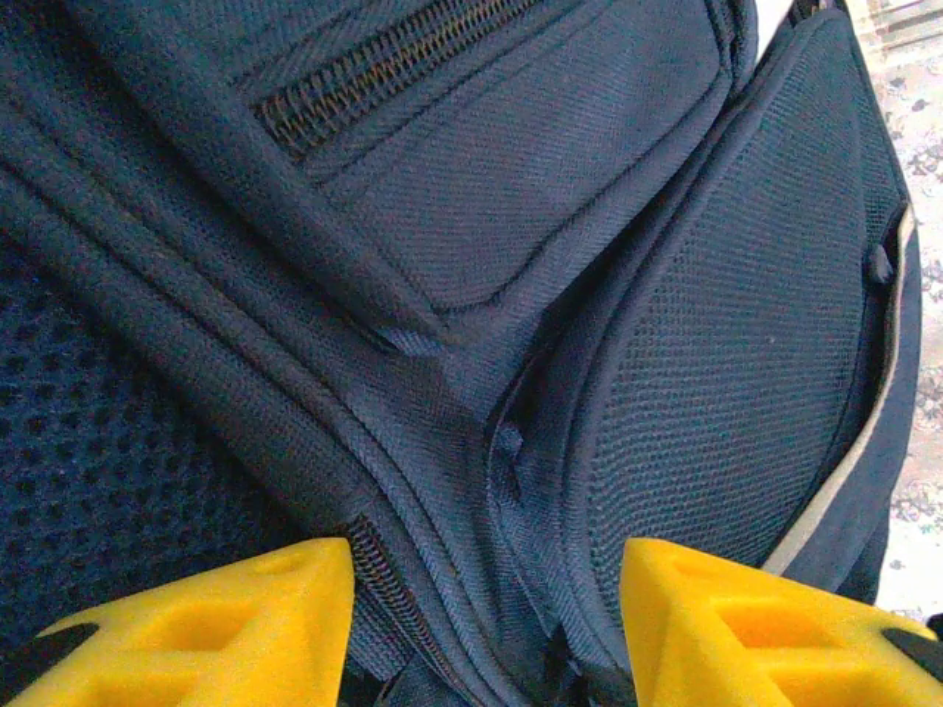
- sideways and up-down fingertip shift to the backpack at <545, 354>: right: 15 mm, up: 12 mm
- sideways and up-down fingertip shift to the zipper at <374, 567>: left: 18 mm, down: 4 mm
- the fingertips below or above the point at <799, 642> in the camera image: above
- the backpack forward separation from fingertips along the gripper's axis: 53 mm
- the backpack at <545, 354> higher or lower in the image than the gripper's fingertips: higher
